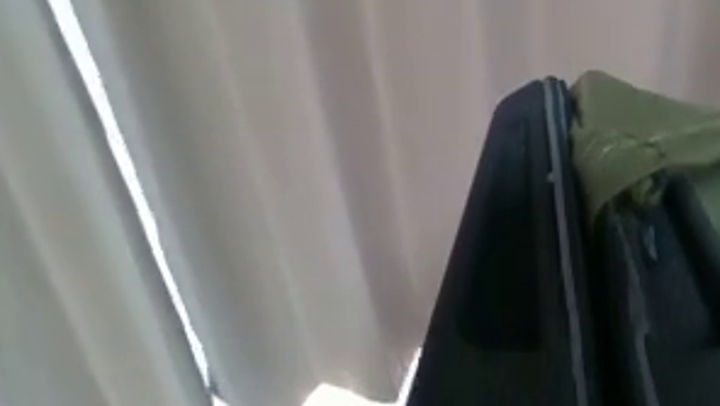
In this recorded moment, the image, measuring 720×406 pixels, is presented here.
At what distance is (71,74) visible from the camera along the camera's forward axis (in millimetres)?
777

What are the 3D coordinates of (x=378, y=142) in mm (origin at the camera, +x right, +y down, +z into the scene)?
(21, -70, 898)

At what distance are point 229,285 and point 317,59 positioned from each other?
30.0cm

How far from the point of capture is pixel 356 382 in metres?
1.138

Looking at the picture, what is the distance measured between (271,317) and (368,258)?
0.454ft

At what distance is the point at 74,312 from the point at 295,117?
340mm

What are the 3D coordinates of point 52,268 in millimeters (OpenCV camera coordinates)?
(-320, 66, 920)

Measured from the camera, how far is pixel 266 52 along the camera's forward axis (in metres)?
0.806

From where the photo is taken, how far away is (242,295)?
983 mm

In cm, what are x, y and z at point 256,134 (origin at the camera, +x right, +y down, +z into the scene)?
(-10.6, -7.4, 86.5)

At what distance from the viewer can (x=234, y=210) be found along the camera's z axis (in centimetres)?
91.1

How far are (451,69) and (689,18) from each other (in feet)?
0.962

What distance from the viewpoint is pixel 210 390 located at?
1.055 metres

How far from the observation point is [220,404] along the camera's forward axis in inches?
42.60

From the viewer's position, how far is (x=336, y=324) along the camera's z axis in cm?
106.3

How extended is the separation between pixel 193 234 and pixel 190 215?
2.6 centimetres

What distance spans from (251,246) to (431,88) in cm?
27.5

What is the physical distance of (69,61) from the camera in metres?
0.769
